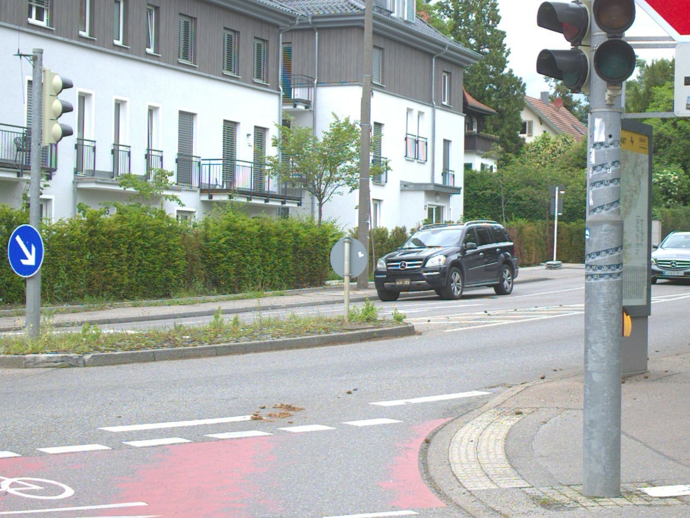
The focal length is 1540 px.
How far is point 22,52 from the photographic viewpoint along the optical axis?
39967mm

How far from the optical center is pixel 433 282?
116 ft

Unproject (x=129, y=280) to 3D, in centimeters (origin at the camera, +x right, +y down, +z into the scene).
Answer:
(-467, 45, 3330)

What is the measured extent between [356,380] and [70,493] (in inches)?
283

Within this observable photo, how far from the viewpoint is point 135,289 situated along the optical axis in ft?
110

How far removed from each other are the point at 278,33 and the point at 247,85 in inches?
116

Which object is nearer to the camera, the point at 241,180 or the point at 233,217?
the point at 233,217

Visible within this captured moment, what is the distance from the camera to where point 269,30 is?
52475 millimetres

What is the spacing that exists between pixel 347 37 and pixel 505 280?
24232 mm

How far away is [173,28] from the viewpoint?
46813 millimetres

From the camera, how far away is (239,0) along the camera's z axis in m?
50.0

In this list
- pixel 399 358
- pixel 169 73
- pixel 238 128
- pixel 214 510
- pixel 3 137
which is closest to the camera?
pixel 214 510

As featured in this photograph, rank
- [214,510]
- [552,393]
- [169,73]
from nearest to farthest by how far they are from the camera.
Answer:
[214,510] < [552,393] < [169,73]

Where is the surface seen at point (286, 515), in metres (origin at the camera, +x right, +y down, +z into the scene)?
(-0.33, 1.42, 8.58)

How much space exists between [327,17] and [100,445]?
49.2 meters

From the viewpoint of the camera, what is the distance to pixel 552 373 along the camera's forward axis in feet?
55.1

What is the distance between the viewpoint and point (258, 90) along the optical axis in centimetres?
5167

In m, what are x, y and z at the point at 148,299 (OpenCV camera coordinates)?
(-4.28, 0.88, 33.60)

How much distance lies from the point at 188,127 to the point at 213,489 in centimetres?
3878

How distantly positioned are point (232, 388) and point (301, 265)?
23.9 metres

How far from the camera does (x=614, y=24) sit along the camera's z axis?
8.63 meters

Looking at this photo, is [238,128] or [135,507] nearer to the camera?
[135,507]

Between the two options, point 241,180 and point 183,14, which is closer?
point 183,14
